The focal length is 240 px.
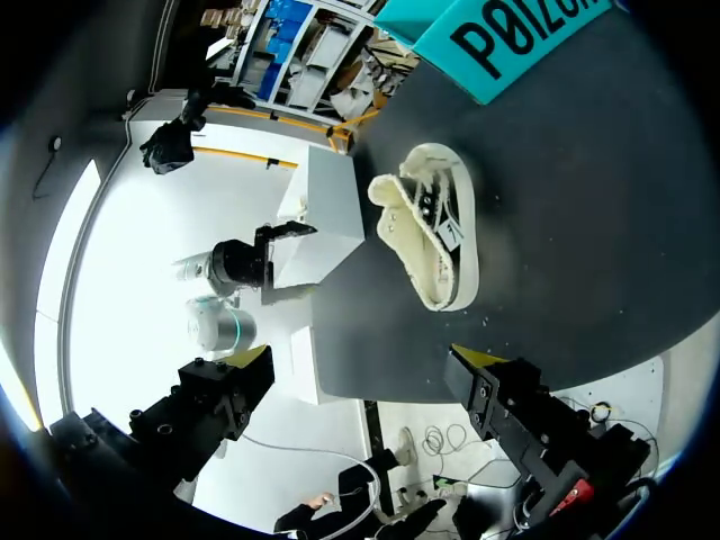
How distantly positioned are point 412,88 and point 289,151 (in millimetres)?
1897

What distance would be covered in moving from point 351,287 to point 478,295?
0.351 meters

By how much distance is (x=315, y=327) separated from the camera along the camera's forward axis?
0.778 metres

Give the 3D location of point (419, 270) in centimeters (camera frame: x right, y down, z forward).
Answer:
(7.9, 0.4, 32.1)

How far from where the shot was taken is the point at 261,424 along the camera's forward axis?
123.2 cm

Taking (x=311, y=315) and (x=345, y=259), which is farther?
(x=311, y=315)

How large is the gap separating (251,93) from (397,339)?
280.1 centimetres

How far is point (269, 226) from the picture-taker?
15.23 inches

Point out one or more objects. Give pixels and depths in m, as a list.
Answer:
- shoe (433,236): 0.262 m

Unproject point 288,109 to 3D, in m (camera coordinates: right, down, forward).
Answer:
(-0.733, -1.586, 1.926)

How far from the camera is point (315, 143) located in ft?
6.989

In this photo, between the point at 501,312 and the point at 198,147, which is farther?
the point at 198,147

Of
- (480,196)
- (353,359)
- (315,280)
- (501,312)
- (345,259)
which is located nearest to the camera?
(501,312)

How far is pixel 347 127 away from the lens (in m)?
2.205

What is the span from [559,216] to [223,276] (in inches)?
17.72

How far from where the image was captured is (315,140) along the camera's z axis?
2137 mm

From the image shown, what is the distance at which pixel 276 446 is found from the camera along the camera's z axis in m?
1.208

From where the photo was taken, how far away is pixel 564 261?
0.610ft
